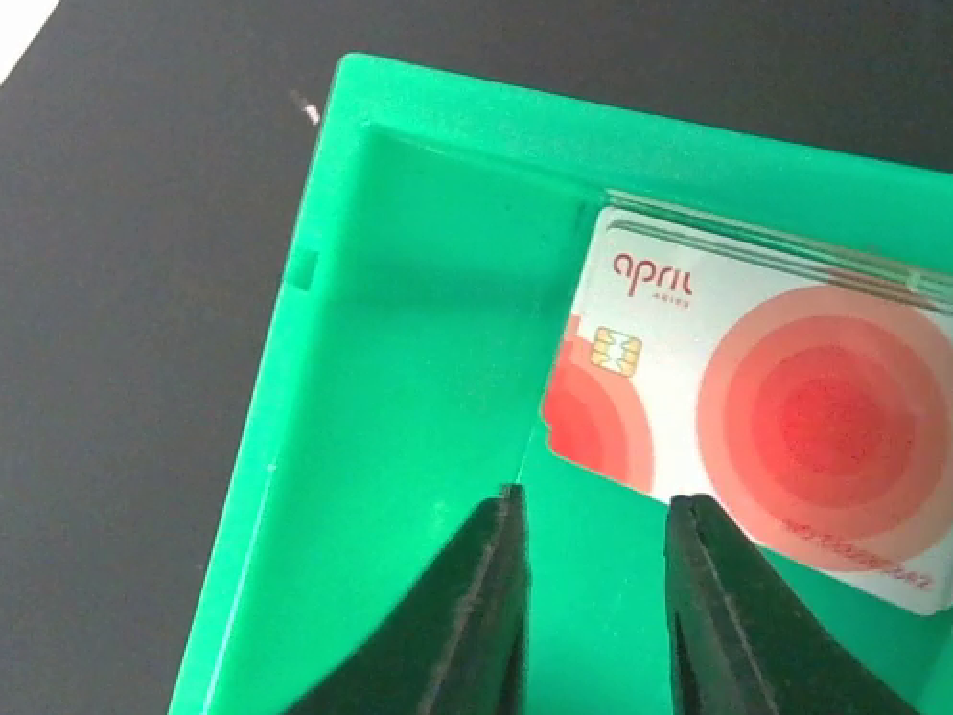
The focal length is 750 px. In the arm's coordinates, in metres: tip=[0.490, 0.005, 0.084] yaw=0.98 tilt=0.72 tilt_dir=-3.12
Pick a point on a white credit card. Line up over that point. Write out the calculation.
White credit card: at (725, 369)
Where the gripper would land: (744, 467)
Offset right in the image ~ -0.004 m
Offset up in the image ~ 0.020 m
Image right, in the arm's axes = (cos(yaw), sin(yaw)) = (cos(0.98), sin(0.98)) = (0.557, 0.830)
Image up, in the arm's axes = (-sin(yaw), cos(yaw)) = (-0.830, 0.557)
Move = offset right * image right + offset up * image up = -0.004 * (0.557, 0.830) + 0.020 * (-0.830, 0.557) = (-0.019, 0.008) m
Target = tip + move = (0.490, 0.005) + (-0.019, 0.008) = (0.471, 0.013) m
Distance to move = sqrt((-0.019)**2 + 0.008**2) = 0.021 m
Already lined up (within 0.02 m)? 0.021 >= 0.02, so no
